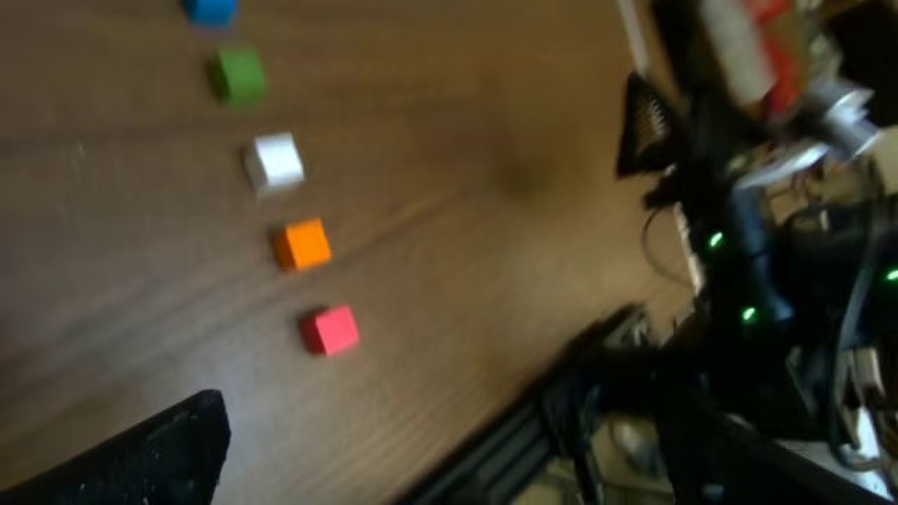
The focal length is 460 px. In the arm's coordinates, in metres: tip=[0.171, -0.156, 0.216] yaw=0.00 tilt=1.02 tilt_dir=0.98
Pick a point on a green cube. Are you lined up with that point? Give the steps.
Green cube: pixel (239, 75)
Going straight down, the gripper lands at: (196, 401)
Offset right in the image ≈ -0.018 m (as if seen from straight overhead; perspective puts the point's pixel right of the landing spot)
Offset up in the image ≈ 0.210 m
Image right, in the arm's axes = (cos(yaw), sin(yaw)) = (cos(0.00), sin(0.00)) = (1.000, 0.000)
Image up, in the arm's axes = (-sin(yaw), cos(yaw)) = (0.000, 1.000)
Move = offset right * image right + offset up * image up = -0.018 * (1.000, 0.000) + 0.210 * (0.000, 1.000) = (-0.018, 0.210) m
New position = tip + move = (0.171, -0.156) + (-0.018, 0.210) = (0.153, 0.054) m
Length of the move = sqrt((-0.018)^2 + 0.210^2) = 0.211 m
Lined up (within 0.02 m)? 0.211 >= 0.02, so no
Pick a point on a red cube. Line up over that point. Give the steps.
Red cube: pixel (329, 328)
Going straight down, the gripper lands at: (196, 401)
Offset right in the image ≈ 0.072 m
Offset up in the image ≈ 0.051 m
Image right, in the arm's axes = (cos(yaw), sin(yaw)) = (cos(0.00), sin(0.00)) = (1.000, 0.000)
Image up, in the arm's axes = (-sin(yaw), cos(yaw)) = (0.000, 1.000)
Move = offset right * image right + offset up * image up = 0.072 * (1.000, 0.000) + 0.051 * (0.000, 1.000) = (0.072, 0.051) m
New position = tip + move = (0.171, -0.156) + (0.072, 0.051) = (0.243, -0.105) m
Length of the move = sqrt(0.072^2 + 0.051^2) = 0.088 m
Lined up already (within 0.02 m)? 0.088 >= 0.02, so no
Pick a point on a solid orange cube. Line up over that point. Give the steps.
Solid orange cube: pixel (300, 243)
Going straight down, the gripper lands at: (196, 401)
Offset right in the image ≈ 0.043 m
Offset up in the image ≈ 0.106 m
Image right, in the arm's axes = (cos(yaw), sin(yaw)) = (cos(0.00), sin(0.00)) = (1.000, 0.000)
Image up, in the arm's axes = (-sin(yaw), cos(yaw)) = (0.000, 1.000)
Move = offset right * image right + offset up * image up = 0.043 * (1.000, 0.000) + 0.106 * (0.000, 1.000) = (0.043, 0.106) m
New position = tip + move = (0.171, -0.156) + (0.043, 0.106) = (0.214, -0.050) m
Length of the move = sqrt(0.043^2 + 0.106^2) = 0.114 m
Lined up already (within 0.02 m)? 0.114 >= 0.02, so no
